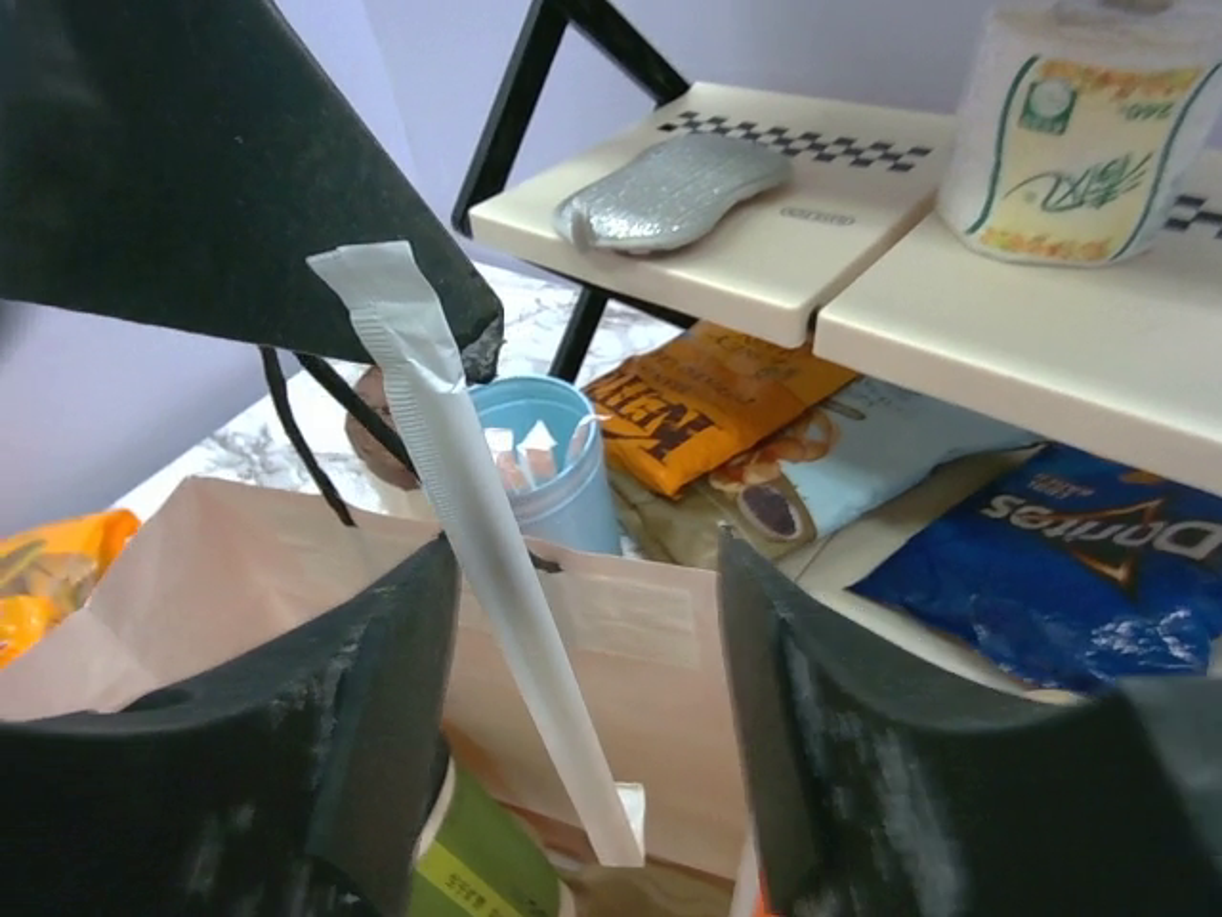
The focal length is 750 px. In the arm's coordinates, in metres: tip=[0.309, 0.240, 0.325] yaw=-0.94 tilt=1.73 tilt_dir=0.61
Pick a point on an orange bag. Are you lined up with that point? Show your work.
Orange bag: at (684, 405)
Going straight down, the gripper lands at: (627, 742)
Gap right in the image ≈ 0.030 m
Gap up in the image ≈ 0.333 m
Image right, in the arm's axes = (cos(yaw), sin(yaw)) = (cos(-0.94), sin(-0.94)) = (0.590, -0.808)
Image up, in the arm's axes = (-sin(yaw), cos(yaw)) = (0.808, 0.590)
Move = gap right * image right + gap up * image up = 0.030 * (0.590, -0.808) + 0.333 * (0.808, 0.590) = (0.287, 0.172) m
New position = tip + move = (0.309, 0.240) + (0.287, 0.172) = (0.596, 0.412) m
Length of the move = sqrt(0.287^2 + 0.172^2) = 0.335 m
Lined up (within 0.02 m)? 0.335 >= 0.02, so no
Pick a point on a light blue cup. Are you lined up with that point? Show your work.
Light blue cup: at (569, 511)
Going straight down, the gripper lands at: (627, 742)
Gap right in the image ≈ -0.039 m
Gap up in the image ≈ 0.192 m
Image right, in the arm's axes = (cos(yaw), sin(yaw)) = (cos(-0.94), sin(-0.94)) = (0.590, -0.808)
Image up, in the arm's axes = (-sin(yaw), cos(yaw)) = (0.808, 0.590)
Move = gap right * image right + gap up * image up = -0.039 * (0.590, -0.808) + 0.192 * (0.808, 0.590) = (0.132, 0.145) m
New position = tip + move = (0.309, 0.240) + (0.132, 0.145) = (0.441, 0.385) m
Length of the move = sqrt(0.132^2 + 0.145^2) = 0.196 m
Lined up (within 0.02 m)? 0.196 >= 0.02, so no
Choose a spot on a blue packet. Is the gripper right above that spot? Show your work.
Blue packet: at (1075, 568)
Going straight down, the gripper lands at: (627, 742)
Gap right in the image ≈ 0.223 m
Gap up in the image ≈ 0.158 m
Image right, in the arm's axes = (cos(yaw), sin(yaw)) = (cos(-0.94), sin(-0.94)) = (0.590, -0.808)
Image up, in the arm's axes = (-sin(yaw), cos(yaw)) = (0.808, 0.590)
Move = gap right * image right + gap up * image up = 0.223 * (0.590, -0.808) + 0.158 * (0.808, 0.590) = (0.259, -0.087) m
New position = tip + move = (0.309, 0.240) + (0.259, -0.087) = (0.568, 0.153) m
Length of the move = sqrt(0.259^2 + (-0.087)^2) = 0.273 m
Lined up (within 0.02 m)? 0.273 >= 0.02, so no
